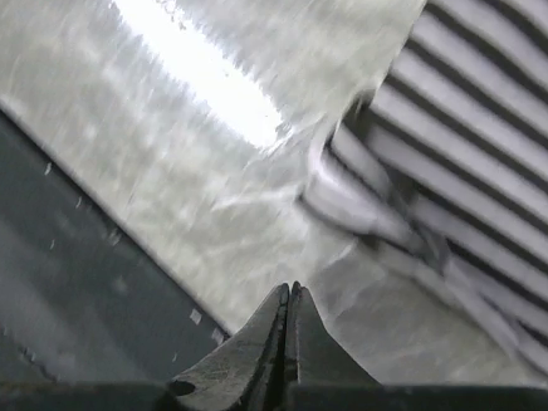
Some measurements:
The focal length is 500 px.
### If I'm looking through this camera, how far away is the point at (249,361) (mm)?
About 87 millimetres

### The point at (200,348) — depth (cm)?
About 18.5 centimetres

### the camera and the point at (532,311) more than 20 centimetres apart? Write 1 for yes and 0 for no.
0

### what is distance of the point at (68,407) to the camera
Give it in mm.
About 33 millimetres

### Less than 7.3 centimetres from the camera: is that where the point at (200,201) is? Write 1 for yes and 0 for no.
0

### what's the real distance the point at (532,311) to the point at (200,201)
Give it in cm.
About 11.8 centimetres

